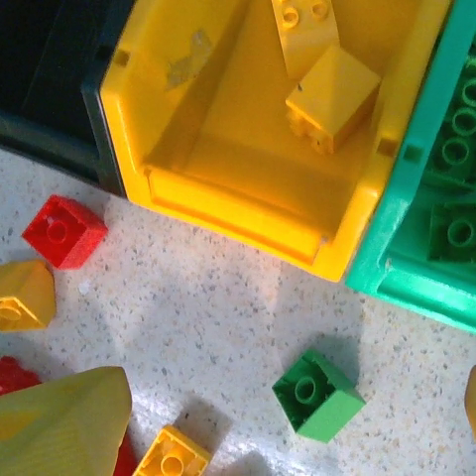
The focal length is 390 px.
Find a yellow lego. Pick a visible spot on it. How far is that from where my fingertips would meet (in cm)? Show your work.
Where the fingertips would meet: at (296, 386), depth ~ 9.3 cm
Yellow lego: at (15, 297), depth ~ 21.4 cm
Forward = object depth - fingertip depth = 21.4 - 9.3 = 12.1 cm
Right of the fingertips ~ -15.5 cm
Down from the fingertips ~ -0.3 cm
Straight-line distance = sqrt(forward**2 + right**2 + down**2) = sqrt(12.1**2 + (-15.5)**2 + (-0.3)**2) = 19.7 cm
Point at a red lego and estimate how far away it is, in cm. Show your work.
Pixel: (65, 232)
Edge pixels: (39, 212), (91, 253)
Apparent size = sqrt((91 - 39)**2 + (253 - 212)**2) = 66 px
Actual size ~ 3.7 cm
Depth = focal length * actual size / apparent size = 390 * 3.7 / 66 = 21.9 cm
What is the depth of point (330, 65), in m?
0.194
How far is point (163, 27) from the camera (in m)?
0.165
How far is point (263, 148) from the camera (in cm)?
22.7
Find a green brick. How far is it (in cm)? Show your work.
Pixel: (319, 401)
Edge pixels: (287, 370), (343, 426)
Apparent size = sqrt((343 - 287)**2 + (426 - 370)**2) = 79 px
Actual size ~ 4.1 cm
Depth = focal length * actual size / apparent size = 390 * 4.1 / 79 = 20.2 cm
